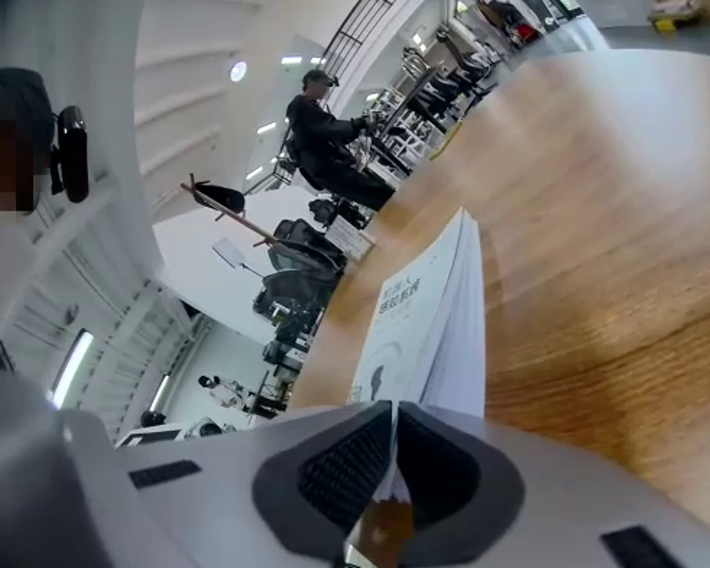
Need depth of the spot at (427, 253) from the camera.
28.0cm
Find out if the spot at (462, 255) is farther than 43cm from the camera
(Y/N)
N
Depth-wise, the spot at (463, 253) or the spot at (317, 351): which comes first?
the spot at (463, 253)
